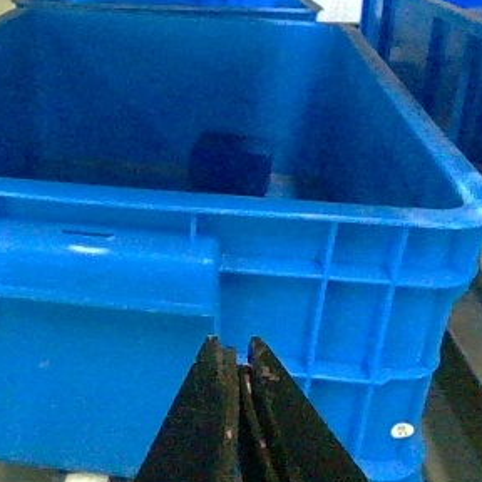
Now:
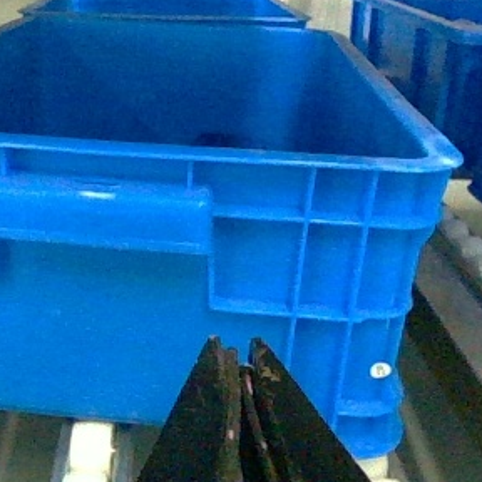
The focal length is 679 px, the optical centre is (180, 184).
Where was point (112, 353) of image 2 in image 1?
[107, 409]
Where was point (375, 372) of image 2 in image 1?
[397, 432]
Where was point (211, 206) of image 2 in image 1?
[217, 262]
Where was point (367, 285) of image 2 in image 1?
[391, 344]
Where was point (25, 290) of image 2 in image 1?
[10, 343]
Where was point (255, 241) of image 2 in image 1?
[266, 297]
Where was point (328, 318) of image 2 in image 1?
[347, 380]
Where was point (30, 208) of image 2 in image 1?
[13, 263]
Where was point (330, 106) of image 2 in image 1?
[343, 109]
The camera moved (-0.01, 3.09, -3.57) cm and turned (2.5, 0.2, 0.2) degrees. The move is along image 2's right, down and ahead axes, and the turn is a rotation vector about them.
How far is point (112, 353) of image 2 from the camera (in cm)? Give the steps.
In image 1: (107, 409)
Lens distortion: small
Without the rotation = (107, 409) rotated by (-2.5, -0.2, -0.2) degrees = (104, 443)
Disparity in y = 443 - 353 = 90 px
Pixels from centre = 443 - 184 = 259 px
Depth = (focal length * move down - pixels from centre * move ahead) / disparity = (679 * 3.09 - 259 * (-3.57)) / 90 = (2098.11 - (-924.63)) / 90 = 3022.74 / 90 = 33.6 cm
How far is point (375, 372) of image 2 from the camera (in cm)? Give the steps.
In image 1: (397, 432)
Lens distortion: small
Without the rotation = (397, 432) rotated by (-2.5, -0.2, -0.2) degrees = (399, 465)
Disparity in y = 465 - 372 = 93 px
Pixels from centre = 465 - 184 = 281 px
Depth = (focal length * move down - pixels from centre * move ahead) / disparity = (679 * 3.09 - 281 * (-3.57)) / 93 = (2098.11 - (-1003.17)) / 93 = 3101.28 / 93 = 33.3 cm
